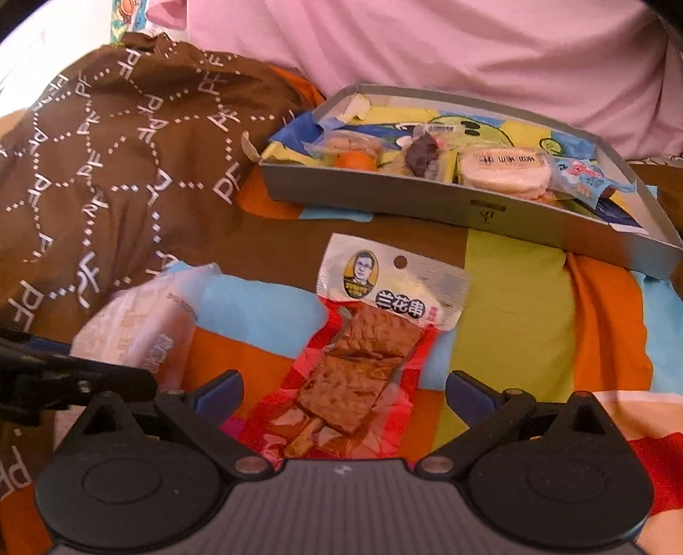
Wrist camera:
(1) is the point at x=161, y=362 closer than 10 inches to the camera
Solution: yep
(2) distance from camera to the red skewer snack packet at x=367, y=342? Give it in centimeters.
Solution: about 15.9 centimeters
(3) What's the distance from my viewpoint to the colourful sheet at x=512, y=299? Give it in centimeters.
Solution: about 17.3 centimeters
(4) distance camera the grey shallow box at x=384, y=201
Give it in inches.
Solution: about 8.4 inches
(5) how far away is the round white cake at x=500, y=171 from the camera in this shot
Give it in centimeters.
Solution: about 19.6 centimeters
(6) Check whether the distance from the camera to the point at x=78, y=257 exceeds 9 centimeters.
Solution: yep
